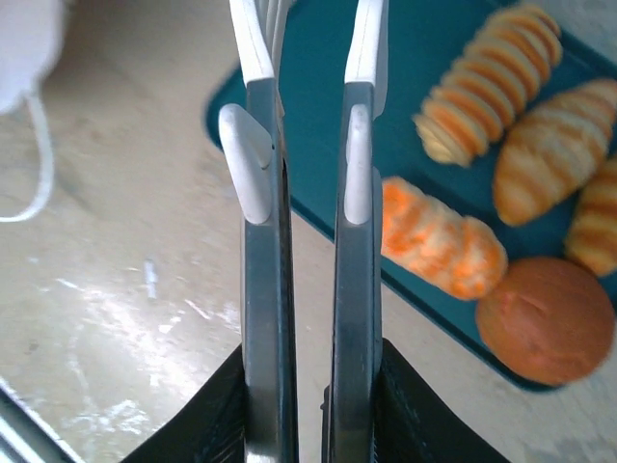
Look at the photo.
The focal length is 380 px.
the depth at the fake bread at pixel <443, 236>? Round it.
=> 27 cm
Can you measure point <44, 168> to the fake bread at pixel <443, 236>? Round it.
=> 35 cm
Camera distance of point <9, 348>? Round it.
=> 33 cm
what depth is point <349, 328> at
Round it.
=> 8 cm
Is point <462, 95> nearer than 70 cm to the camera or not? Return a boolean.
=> true
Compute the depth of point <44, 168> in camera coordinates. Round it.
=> 35 cm
